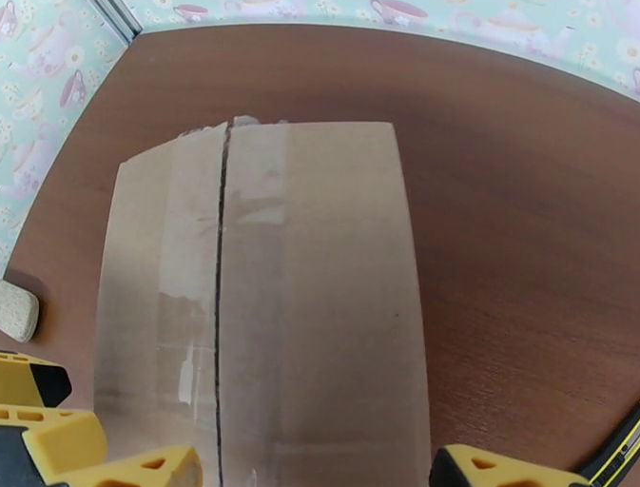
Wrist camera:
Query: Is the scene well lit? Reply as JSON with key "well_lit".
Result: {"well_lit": true}
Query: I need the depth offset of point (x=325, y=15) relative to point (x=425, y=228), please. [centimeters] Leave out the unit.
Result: 15.0
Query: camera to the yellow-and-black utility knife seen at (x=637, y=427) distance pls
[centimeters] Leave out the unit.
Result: 19.3
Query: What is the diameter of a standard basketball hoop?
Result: 18 inches (about 46 cm)
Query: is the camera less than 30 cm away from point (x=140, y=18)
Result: no
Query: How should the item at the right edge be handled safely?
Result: Hold it by its handle and keep fingers away from any blade.
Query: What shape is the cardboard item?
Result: It is roughly rectangular.
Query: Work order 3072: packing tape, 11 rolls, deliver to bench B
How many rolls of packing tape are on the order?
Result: 11 rolls
